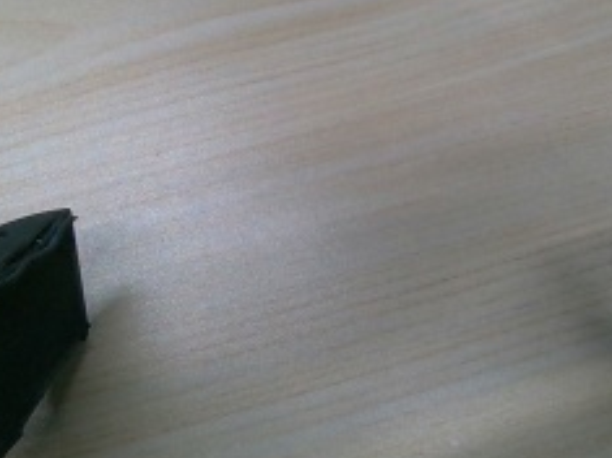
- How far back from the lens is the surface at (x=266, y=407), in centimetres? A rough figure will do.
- 10 cm
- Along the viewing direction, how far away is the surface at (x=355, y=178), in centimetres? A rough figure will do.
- 11 cm
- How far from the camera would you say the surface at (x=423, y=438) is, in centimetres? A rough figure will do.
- 9 cm
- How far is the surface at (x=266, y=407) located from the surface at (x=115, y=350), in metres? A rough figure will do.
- 0.03 m
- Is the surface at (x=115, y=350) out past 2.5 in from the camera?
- yep
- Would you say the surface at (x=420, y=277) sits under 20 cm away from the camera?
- yep
